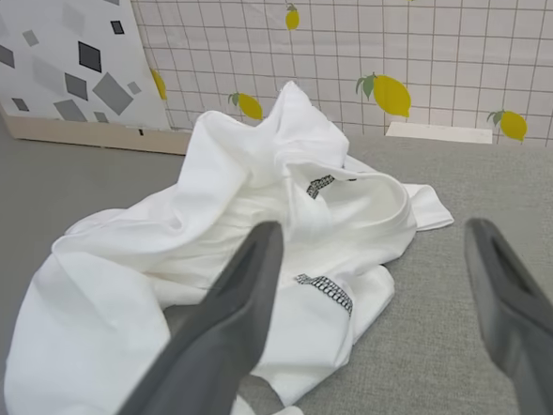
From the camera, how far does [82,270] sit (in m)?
0.258

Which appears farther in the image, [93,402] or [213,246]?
[213,246]

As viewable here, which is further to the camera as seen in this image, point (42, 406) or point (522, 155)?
point (522, 155)

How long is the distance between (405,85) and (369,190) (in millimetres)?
737

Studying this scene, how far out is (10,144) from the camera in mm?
1540

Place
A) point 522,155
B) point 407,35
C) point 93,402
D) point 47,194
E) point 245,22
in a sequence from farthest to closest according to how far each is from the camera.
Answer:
point 47,194 > point 245,22 > point 407,35 > point 522,155 > point 93,402

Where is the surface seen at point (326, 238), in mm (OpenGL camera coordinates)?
(28, -17, -269)

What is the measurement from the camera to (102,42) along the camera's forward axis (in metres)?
1.169

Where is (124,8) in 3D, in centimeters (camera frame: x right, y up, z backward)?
(-33.9, 44.8, -109.2)

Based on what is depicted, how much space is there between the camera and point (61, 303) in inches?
10.20

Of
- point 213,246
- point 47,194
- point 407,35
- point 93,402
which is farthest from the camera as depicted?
point 47,194

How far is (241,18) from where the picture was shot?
1.000 metres

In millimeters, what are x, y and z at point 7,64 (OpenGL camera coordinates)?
(-707, 382, -1331)

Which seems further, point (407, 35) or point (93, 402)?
point (407, 35)

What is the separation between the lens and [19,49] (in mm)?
1282

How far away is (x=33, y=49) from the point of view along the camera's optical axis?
1263 mm

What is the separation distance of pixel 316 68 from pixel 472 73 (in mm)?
330

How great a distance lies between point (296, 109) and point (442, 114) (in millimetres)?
742

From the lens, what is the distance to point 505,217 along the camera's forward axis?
33.6 centimetres

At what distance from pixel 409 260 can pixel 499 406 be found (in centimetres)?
11.6

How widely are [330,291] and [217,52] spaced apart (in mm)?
926

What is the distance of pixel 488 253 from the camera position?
0.357 ft

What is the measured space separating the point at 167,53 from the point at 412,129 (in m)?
0.593
